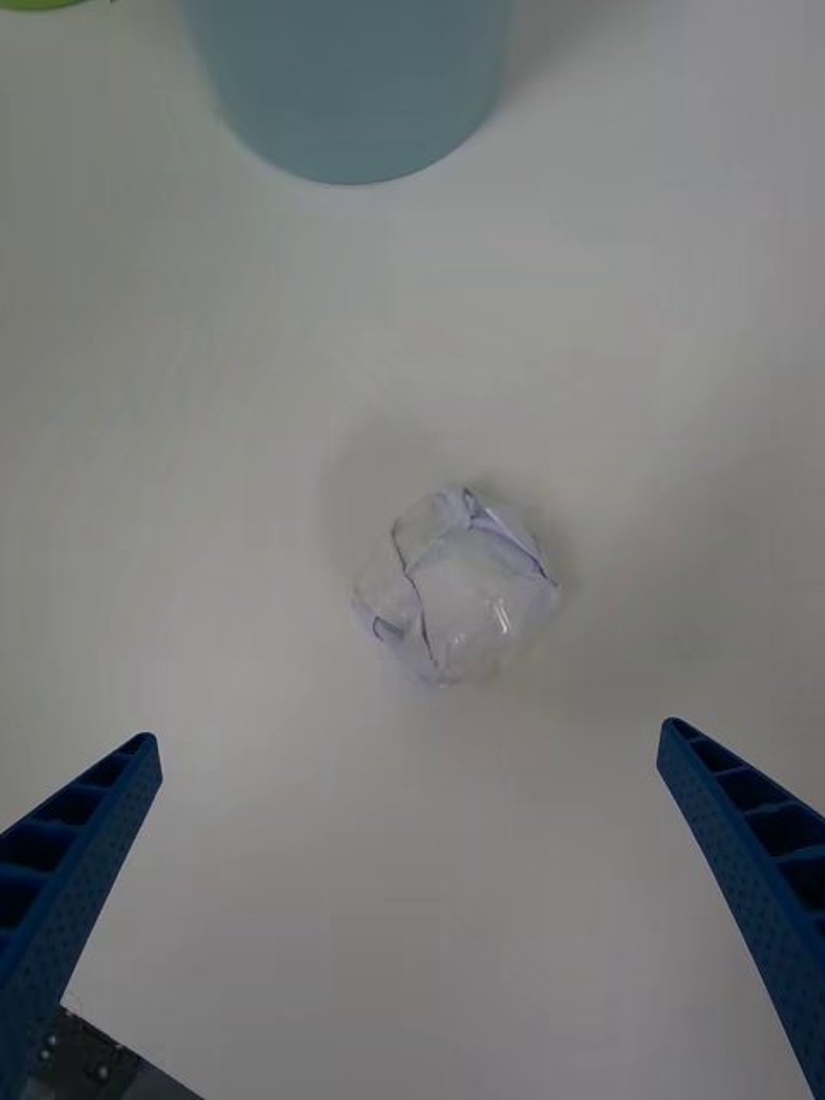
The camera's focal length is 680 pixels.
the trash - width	7.2cm
